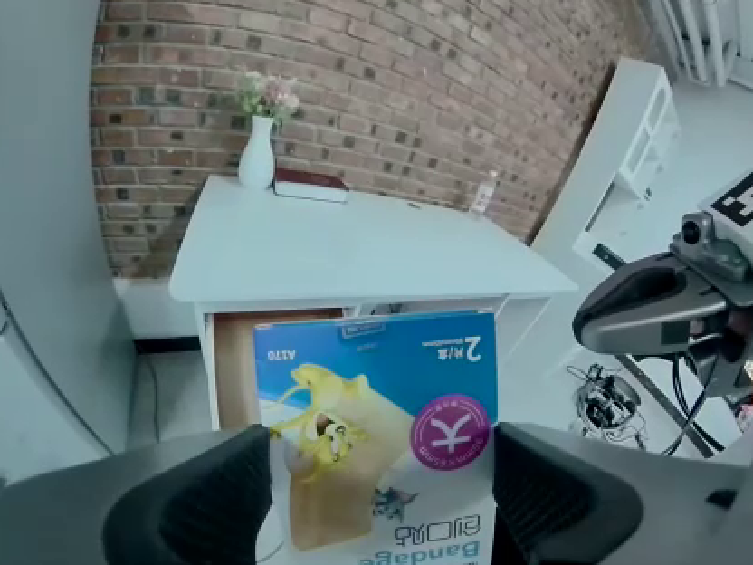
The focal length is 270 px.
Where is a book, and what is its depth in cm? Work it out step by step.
Pixel: (299, 183)
Edge pixels: (273, 181), (347, 190)
Size in the image = √((347 - 273)² + (190 - 181)²) = 75 px
Actual size ≈ 23.1 cm
Depth = focal length · actual size / size in the image = 270 · 23.1 / 75 = 83.2 cm
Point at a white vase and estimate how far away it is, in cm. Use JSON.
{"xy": [259, 165], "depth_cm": 72.8}
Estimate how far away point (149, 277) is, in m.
0.871
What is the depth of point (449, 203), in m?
1.322
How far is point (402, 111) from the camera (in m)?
0.925
